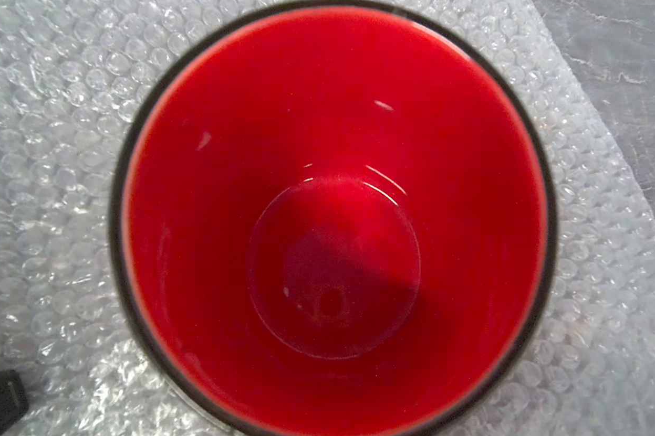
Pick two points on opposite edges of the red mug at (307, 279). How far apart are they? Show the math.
Real size ≈ 8.1 cm
Edge pixels: (117, 280), (550, 278)
Size in the image = √((550 - 117)² + (280 - 278)²) = 433 px
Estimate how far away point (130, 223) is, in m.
0.07
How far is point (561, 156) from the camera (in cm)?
18.4
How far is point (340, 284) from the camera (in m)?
0.13
